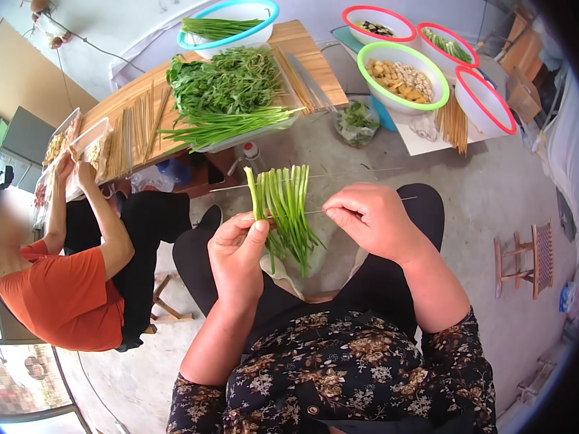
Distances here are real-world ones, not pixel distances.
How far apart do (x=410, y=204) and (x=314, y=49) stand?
1.894ft

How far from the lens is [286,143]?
1.035 metres

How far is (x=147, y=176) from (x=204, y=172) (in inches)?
11.40

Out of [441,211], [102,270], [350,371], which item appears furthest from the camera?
[441,211]

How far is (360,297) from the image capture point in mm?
465

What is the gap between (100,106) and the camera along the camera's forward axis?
67.7cm

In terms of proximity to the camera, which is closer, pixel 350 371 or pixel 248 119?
pixel 350 371

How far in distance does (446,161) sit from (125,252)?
4.629 feet

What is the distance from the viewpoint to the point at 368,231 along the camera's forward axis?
0.251m

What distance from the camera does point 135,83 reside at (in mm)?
666

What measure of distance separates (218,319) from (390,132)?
3.624 feet

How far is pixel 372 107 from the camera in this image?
0.894 m

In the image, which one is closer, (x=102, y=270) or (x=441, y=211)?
(x=102, y=270)

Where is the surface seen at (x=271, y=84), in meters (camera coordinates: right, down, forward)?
(-0.037, -0.341, 0.502)

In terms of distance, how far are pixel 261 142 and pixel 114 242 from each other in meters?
0.825

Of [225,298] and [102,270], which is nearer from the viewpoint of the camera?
[225,298]

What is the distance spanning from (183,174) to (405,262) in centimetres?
91.2

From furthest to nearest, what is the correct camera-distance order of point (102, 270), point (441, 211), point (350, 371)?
point (441, 211) → point (102, 270) → point (350, 371)

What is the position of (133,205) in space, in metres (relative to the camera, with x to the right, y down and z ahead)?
(-0.428, -0.030, 0.506)

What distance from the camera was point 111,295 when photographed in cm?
47.9

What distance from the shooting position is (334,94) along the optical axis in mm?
529

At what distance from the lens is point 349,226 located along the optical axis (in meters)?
0.264

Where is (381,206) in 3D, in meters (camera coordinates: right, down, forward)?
(0.104, -0.011, 0.236)
